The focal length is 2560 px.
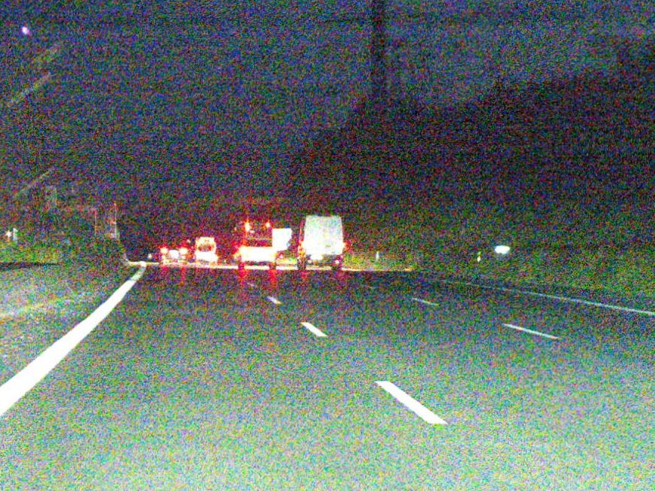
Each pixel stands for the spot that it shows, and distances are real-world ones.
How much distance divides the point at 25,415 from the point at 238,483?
5.60 meters

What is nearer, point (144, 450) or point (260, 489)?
point (260, 489)

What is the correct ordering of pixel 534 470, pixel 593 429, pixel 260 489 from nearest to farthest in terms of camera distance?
1. pixel 260 489
2. pixel 534 470
3. pixel 593 429

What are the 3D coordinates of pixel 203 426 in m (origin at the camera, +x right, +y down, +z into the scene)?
(-0.95, 1.39, 19.81)

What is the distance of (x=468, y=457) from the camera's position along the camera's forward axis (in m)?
17.4

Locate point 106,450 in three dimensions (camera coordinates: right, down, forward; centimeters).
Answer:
(-150, 139, 1742)

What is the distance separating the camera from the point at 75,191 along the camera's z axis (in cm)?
7802

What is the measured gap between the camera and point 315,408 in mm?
22044

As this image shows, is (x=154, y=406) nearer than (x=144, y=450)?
No

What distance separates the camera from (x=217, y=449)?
57.6 feet

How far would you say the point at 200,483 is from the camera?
15333mm

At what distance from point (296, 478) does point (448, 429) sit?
13.9ft

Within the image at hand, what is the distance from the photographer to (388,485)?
15418mm

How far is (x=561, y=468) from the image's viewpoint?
54.7 ft

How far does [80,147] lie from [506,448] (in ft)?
202

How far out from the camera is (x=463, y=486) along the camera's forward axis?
15431 millimetres

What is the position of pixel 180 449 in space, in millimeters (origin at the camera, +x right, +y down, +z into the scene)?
(-1006, 1389, 17530)

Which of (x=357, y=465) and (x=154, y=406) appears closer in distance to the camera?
(x=357, y=465)

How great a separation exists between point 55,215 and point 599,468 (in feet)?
190

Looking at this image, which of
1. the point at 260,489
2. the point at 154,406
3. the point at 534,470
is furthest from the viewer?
the point at 154,406

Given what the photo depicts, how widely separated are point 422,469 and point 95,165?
6332 cm

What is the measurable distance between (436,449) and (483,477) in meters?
1.83

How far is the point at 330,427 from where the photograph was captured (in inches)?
780
